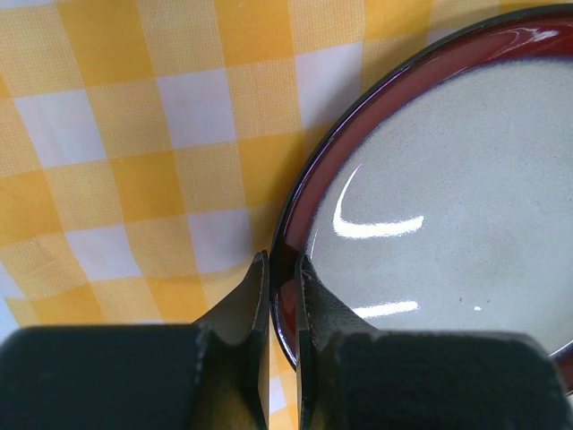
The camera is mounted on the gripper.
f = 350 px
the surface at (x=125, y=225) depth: 5.6 inches
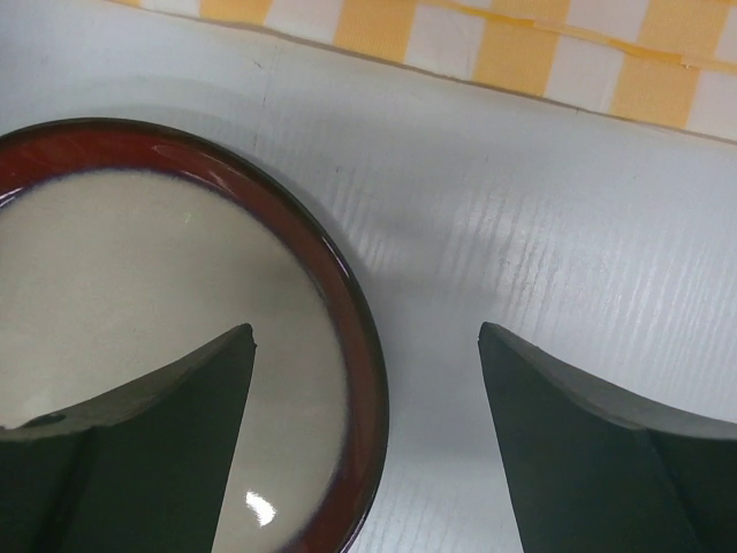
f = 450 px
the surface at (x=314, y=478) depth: 6.9 inches
